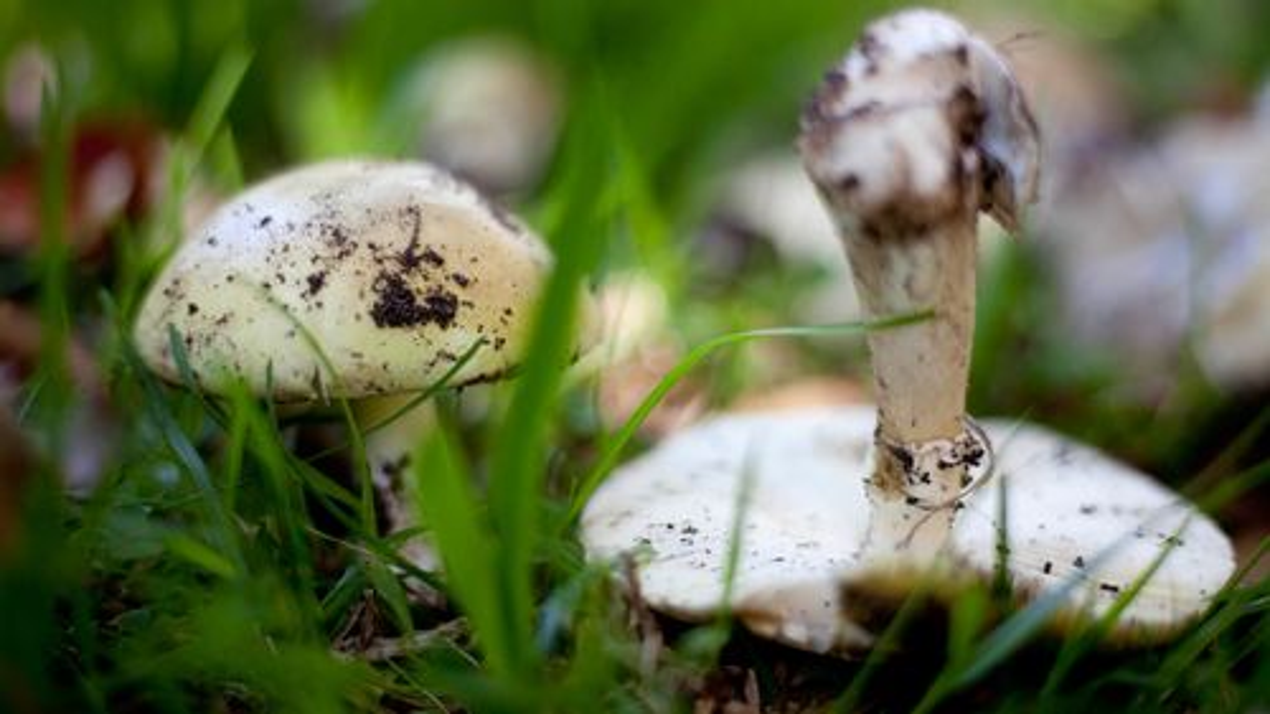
Looking at this photo, what's the depth of the mushroom located at 349,298?
[1] 12.3 inches
[2] 7.6 inches
[3] 32.2 inches
[4] 19.9 inches
[1] 12.3 inches
How far is the white mushroom cap located at 831,524 from where the picture was taken?
[1] 13.3 inches
[2] 28.4 inches
[1] 13.3 inches
Any idea how far the mushroom located at 349,298 is from the spot at 359,229?
0.6 inches
For this photo, is the mushroom stem located at 918,240 or the spot at 412,417 closer to the camera?
[1] the spot at 412,417
[2] the mushroom stem located at 918,240
[2] the mushroom stem located at 918,240
With the spot at 13,565 as zero, what's the depth of the spot at 359,229?
[1] 7.7 inches
[2] 2.1 inches
[3] 1.1 inches
[4] 4.1 inches
[2] 2.1 inches
Guess how far the spot at 933,242 is from the lens.
[1] 3.6 inches
[2] 11.2 inches
[3] 2.1 inches
[4] 6.4 inches
[2] 11.2 inches
